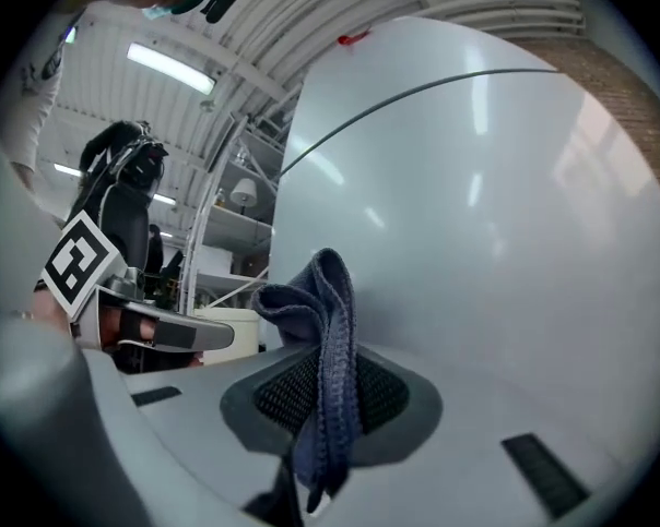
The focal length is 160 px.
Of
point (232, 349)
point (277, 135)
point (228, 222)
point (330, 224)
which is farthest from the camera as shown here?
point (277, 135)

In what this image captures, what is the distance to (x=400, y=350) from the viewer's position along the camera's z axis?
0.375 ft

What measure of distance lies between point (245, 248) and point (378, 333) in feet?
5.718

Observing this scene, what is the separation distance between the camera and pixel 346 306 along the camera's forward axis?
97 millimetres

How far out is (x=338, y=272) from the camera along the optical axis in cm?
10.4

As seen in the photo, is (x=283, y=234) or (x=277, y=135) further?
(x=277, y=135)

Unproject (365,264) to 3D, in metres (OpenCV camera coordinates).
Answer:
(0.032, 0.001, 0.148)

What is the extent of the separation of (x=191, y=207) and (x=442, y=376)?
546.4cm

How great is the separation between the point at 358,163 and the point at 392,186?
0.196ft

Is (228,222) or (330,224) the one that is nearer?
(330,224)

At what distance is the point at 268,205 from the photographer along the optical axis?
62.96 inches

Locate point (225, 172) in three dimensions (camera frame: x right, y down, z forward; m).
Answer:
(-0.828, -0.712, 1.091)

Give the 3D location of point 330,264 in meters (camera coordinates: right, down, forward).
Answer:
(0.000, 0.001, 0.106)

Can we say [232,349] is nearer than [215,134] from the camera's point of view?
Yes

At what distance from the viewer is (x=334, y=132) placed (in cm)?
21.5

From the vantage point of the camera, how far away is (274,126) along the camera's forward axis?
1643mm

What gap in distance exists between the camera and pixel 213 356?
57.9 cm

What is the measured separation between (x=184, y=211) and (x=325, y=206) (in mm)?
5584

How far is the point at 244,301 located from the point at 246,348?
1.201 meters

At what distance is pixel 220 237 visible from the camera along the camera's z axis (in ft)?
4.227

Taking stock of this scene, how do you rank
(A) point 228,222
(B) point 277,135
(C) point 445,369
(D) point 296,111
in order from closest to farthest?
1. (C) point 445,369
2. (D) point 296,111
3. (A) point 228,222
4. (B) point 277,135

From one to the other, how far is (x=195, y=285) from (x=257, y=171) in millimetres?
995

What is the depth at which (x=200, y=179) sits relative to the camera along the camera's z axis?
2.766 metres
